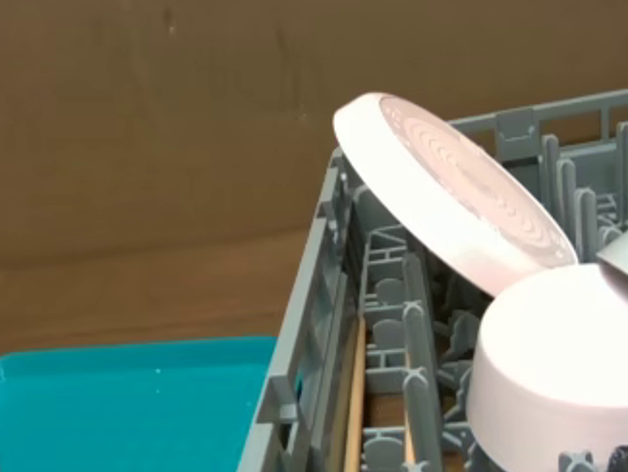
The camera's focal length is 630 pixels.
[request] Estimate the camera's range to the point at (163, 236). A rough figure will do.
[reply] Approximately 69 cm.
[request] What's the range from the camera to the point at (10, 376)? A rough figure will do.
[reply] Roughly 50 cm.
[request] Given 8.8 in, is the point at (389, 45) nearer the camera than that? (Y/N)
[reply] N
